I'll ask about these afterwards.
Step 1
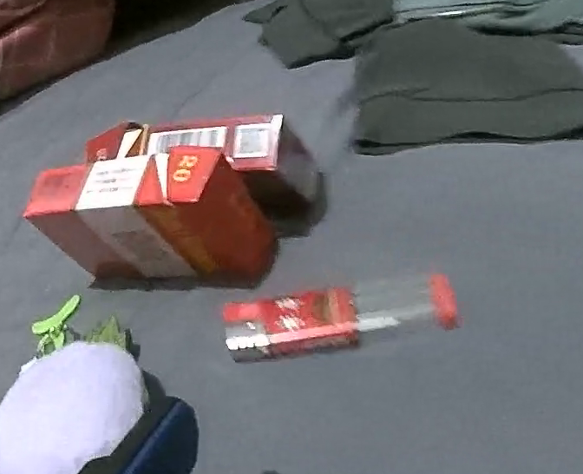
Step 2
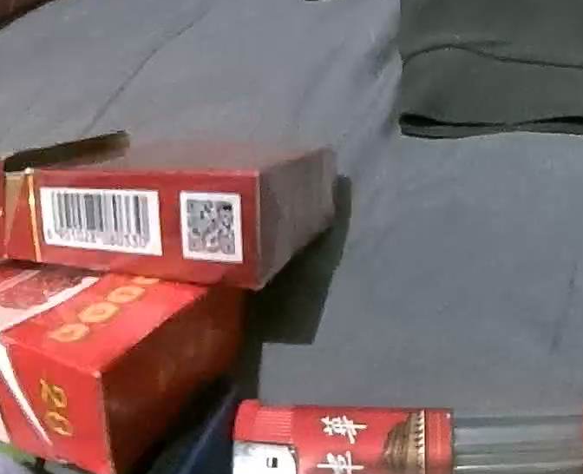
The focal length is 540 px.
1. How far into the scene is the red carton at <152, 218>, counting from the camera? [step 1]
Approx. 18cm.
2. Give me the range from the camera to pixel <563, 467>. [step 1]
Approx. 12cm.
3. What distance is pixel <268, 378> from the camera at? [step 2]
Approx. 12cm.
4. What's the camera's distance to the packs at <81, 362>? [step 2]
Approx. 8cm.
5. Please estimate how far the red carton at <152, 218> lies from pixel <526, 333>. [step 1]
Approx. 13cm.
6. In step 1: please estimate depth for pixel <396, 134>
Approx. 25cm.
